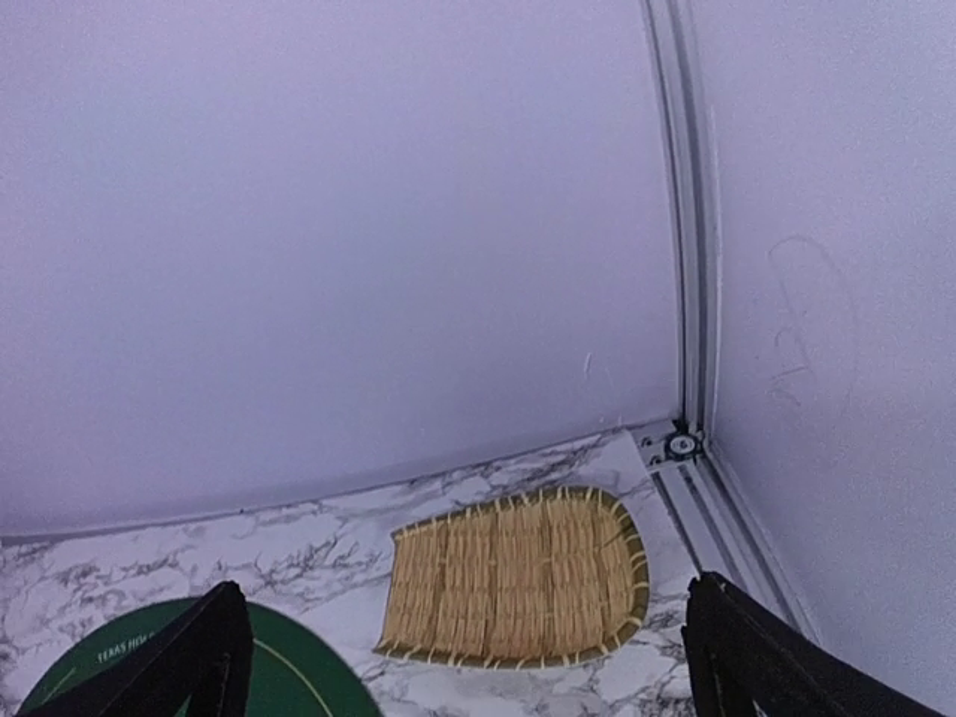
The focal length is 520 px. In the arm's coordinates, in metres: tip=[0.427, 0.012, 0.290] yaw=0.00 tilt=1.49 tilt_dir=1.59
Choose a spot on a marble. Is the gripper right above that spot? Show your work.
Marble: at (314, 560)
Where the gripper would land: below the picture
Offset right in the picture: about -0.224 m
Offset up in the picture: about 0.249 m
Picture right, in the arm's axes = (cos(yaw), sin(yaw)) = (cos(0.00), sin(0.00)) = (1.000, 0.000)
Picture up, in the arm's axes = (-sin(yaw), cos(yaw)) = (0.000, 1.000)
Move = offset right * picture right + offset up * picture up = -0.224 * (1.000, 0.000) + 0.249 * (0.000, 1.000) = (-0.224, 0.249) m
Goal = tip + move = (0.427, 0.012) + (-0.224, 0.249) = (0.203, 0.261) m
Length of the move = sqrt((-0.224)^2 + 0.249^2) = 0.335 m
Lined up (within 0.02 m)? 0.335 >= 0.02, so no
